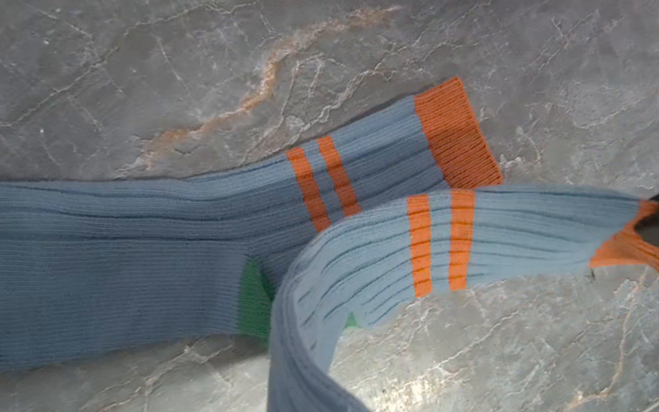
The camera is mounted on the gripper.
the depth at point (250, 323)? 21.6 cm
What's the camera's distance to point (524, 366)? 26.8 cm
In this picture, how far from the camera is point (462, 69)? 28.8 cm
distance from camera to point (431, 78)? 27.9 cm
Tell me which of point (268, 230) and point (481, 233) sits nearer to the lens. Point (481, 233)
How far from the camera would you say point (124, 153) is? 21.2 cm
